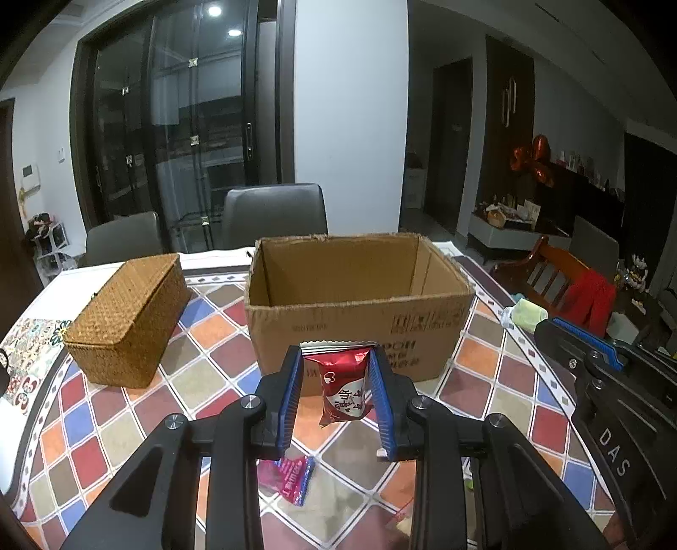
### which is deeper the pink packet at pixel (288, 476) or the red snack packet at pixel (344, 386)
The pink packet

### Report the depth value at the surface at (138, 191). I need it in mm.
Roughly 1288 mm

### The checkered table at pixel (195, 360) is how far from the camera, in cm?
Roughly 34.5 cm

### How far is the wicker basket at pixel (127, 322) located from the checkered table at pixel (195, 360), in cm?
Roughly 12.1 cm

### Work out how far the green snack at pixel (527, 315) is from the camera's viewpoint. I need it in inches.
Roughly 4.9 in

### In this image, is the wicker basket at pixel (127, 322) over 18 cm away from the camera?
Yes

